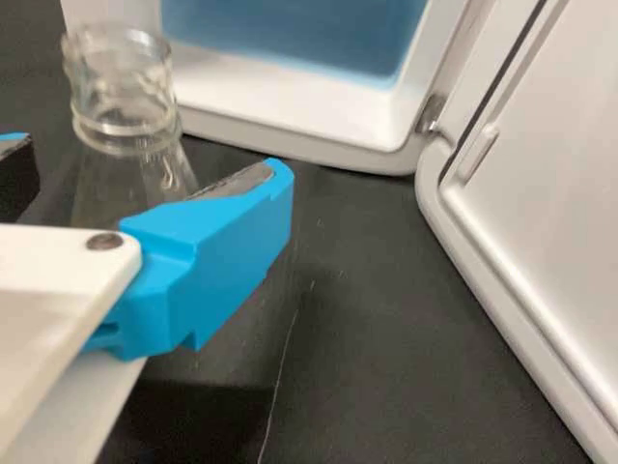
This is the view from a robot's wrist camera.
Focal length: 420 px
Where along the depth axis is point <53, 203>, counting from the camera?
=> 0.263 m
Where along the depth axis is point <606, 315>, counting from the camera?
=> 0.206 m
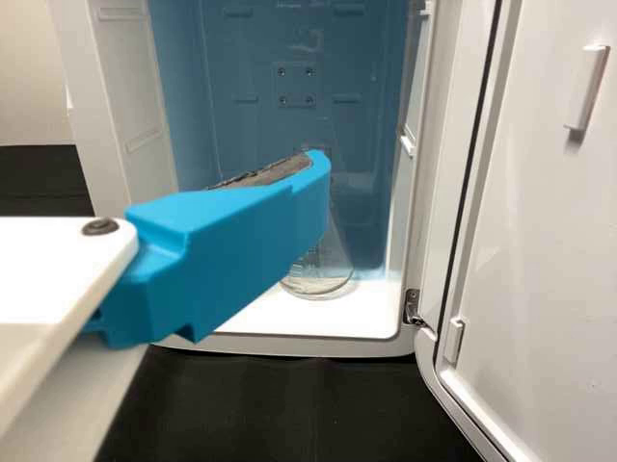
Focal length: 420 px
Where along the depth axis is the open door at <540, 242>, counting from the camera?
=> 0.227 m
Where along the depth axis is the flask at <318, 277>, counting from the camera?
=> 0.447 m
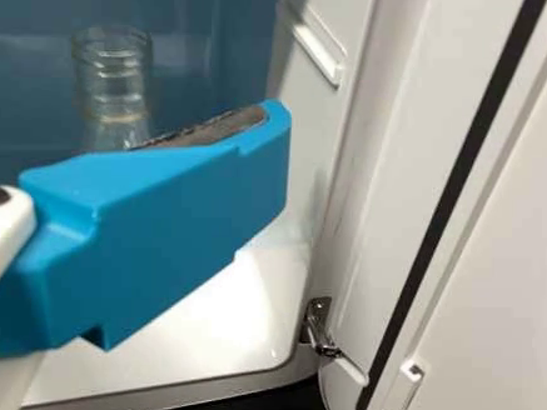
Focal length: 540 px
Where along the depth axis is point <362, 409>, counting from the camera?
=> 0.275 m
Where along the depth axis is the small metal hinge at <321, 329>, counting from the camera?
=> 0.280 m
